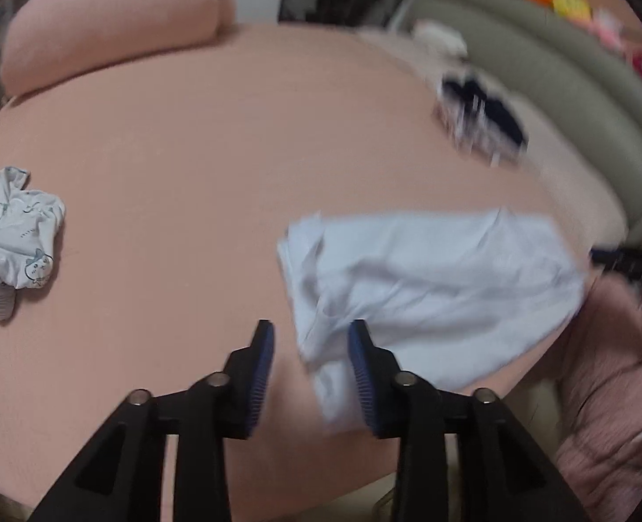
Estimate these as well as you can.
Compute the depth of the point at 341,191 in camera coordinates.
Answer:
289 mm.
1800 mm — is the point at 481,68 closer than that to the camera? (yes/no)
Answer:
Yes.
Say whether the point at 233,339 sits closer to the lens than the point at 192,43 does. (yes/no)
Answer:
Yes.
